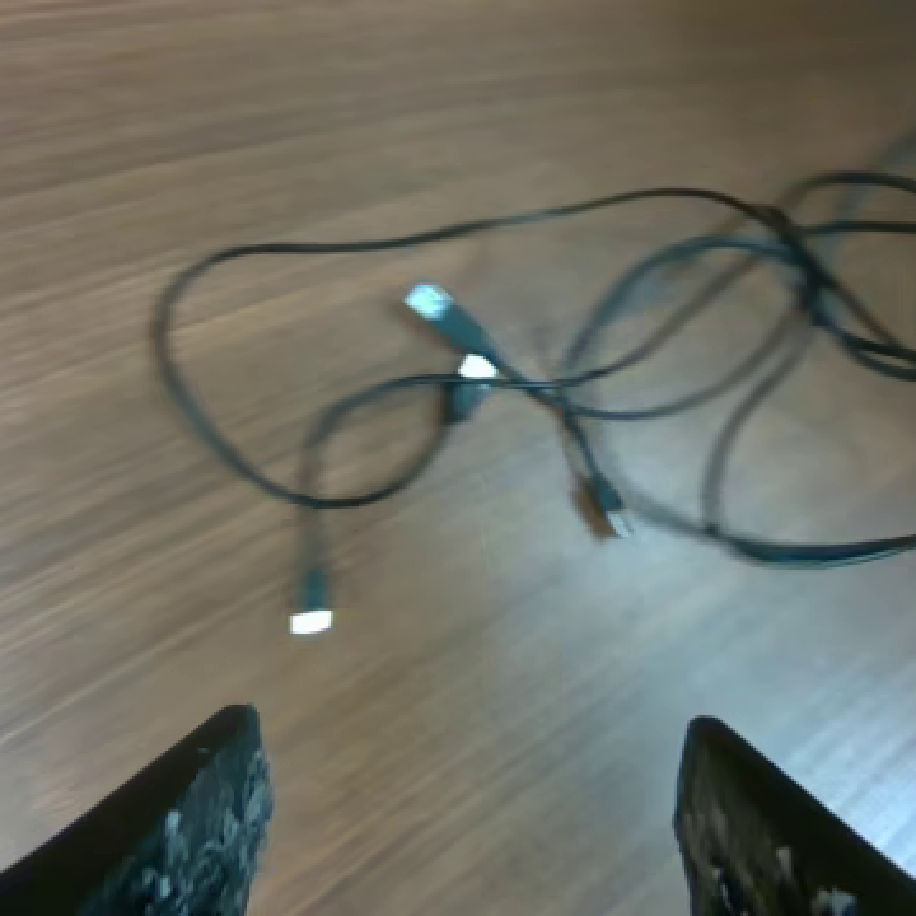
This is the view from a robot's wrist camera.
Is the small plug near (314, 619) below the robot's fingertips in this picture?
no
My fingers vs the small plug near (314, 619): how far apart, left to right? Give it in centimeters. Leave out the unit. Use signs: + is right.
-6.6
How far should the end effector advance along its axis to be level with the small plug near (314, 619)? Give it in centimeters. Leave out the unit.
19.4
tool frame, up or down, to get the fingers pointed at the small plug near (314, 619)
down
